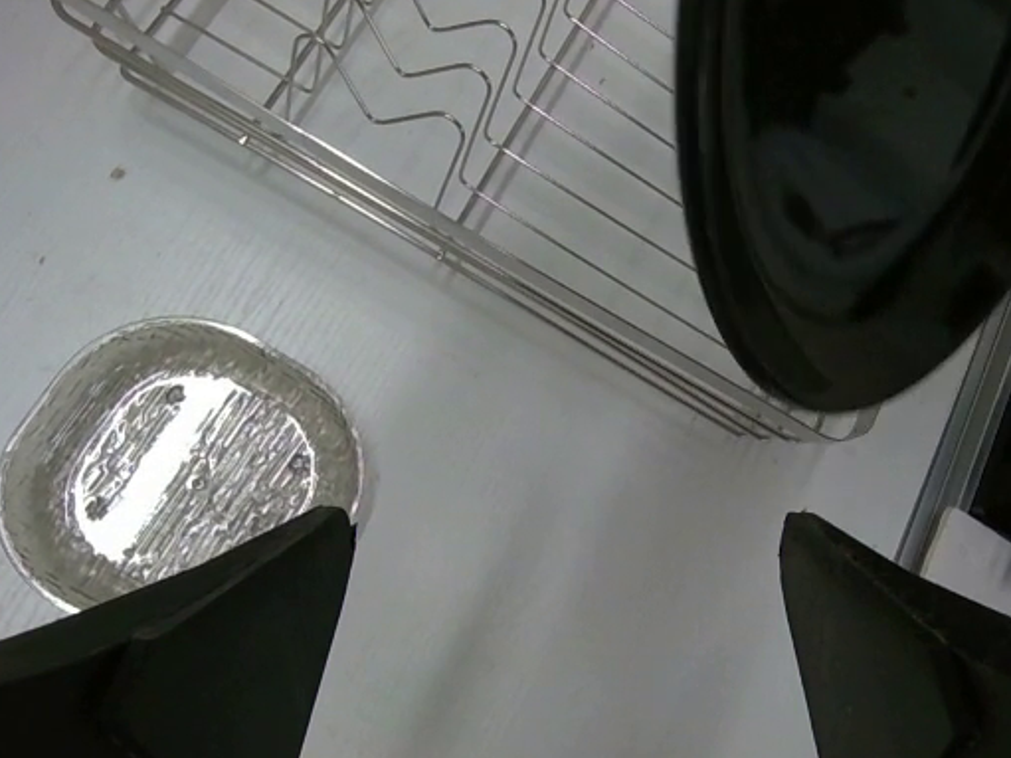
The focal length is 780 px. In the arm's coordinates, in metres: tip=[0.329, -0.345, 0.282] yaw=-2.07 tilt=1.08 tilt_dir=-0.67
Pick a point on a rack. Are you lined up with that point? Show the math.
Rack: pixel (467, 97)
Spot straight below the gripper: (426, 557)
Gap right in the picture: about 0.011 m
Gap up in the picture: about 0.256 m
Picture right, in the arm's axes = (cos(yaw), sin(yaw)) = (cos(-2.07), sin(-2.07)) = (-0.479, -0.878)
Picture up, in the arm's axes = (-sin(yaw), cos(yaw)) = (0.878, -0.479)
Move = gap right * picture right + gap up * picture up = 0.011 * (-0.479, -0.878) + 0.256 * (0.878, -0.479) = (0.219, -0.132) m
New position = tip + move = (0.329, -0.345) + (0.219, -0.132) = (0.548, -0.477) m
Length of the move = sqrt(0.219^2 + (-0.132)^2) = 0.256 m
Lined up (within 0.02 m)? 0.256 >= 0.02, so no
